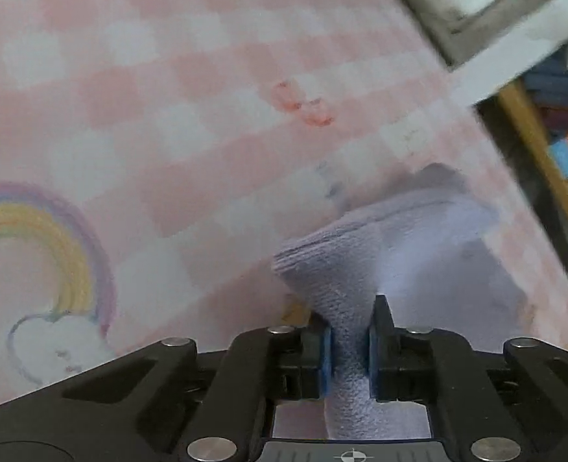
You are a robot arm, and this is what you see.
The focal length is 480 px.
The sheet at pixel (94, 67) is how far from the surface at (565, 124)?
A: 2.038 m
B: 0.237 m
C: 0.486 m
D: 0.995 m
C
closest to cam between the sheet at pixel (94, 67) and the surface at (523, 49)?
A: the sheet at pixel (94, 67)
B: the surface at (523, 49)
A
So how far away from us is the surface at (311, 168) in this picture?
A: 0.242 m
B: 0.118 m
C: 0.057 m
D: 0.028 m
A
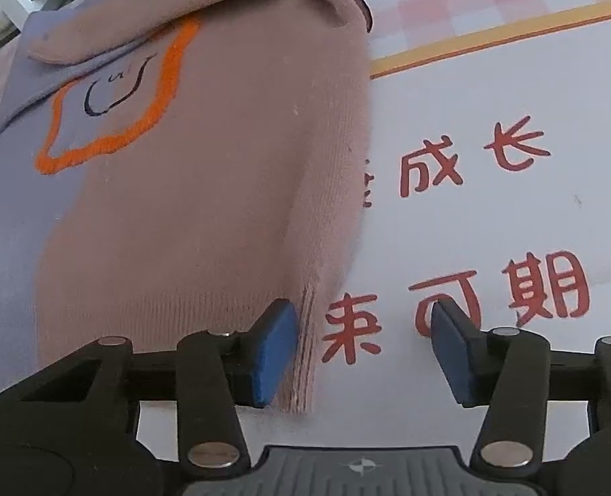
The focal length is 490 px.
The surface at (31, 104) is how far from the sweater at pixel (189, 174)?
A: 0.455 m
B: 0.259 m
C: 0.799 m
B
closest to cam between the sweater at pixel (189, 174) and the surface at (157, 8)?
A: the surface at (157, 8)
B: the sweater at pixel (189, 174)
B
So how far away from us is the surface at (343, 16) in this picture?
A: 0.256 m
B: 0.057 m
C: 0.120 m
A
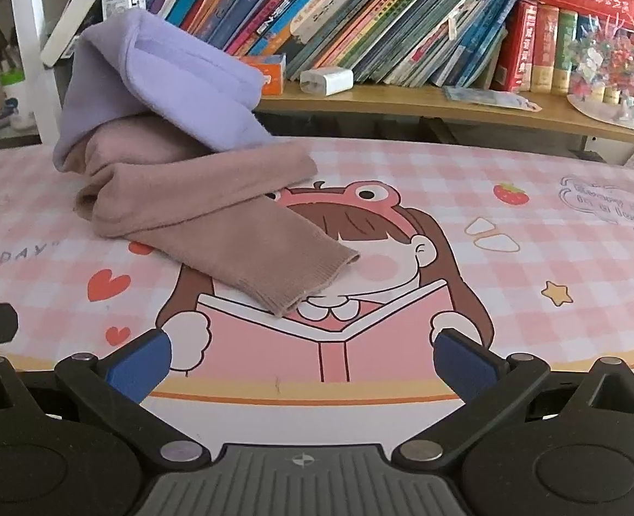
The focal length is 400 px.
The surface at (476, 73) is how far from the surface at (420, 58)?
A: 0.083 m
B: 0.407 m
C: 0.239 m
D: 0.141 m
A
closest to cam between the surface at (483, 230) and the surface at (93, 34)?
A: the surface at (483, 230)
B: the surface at (93, 34)
B
So how far away from us is the bookshelf at pixel (368, 17) in this picture?
A: 0.449 m
B: 0.270 m
C: 0.163 m
A
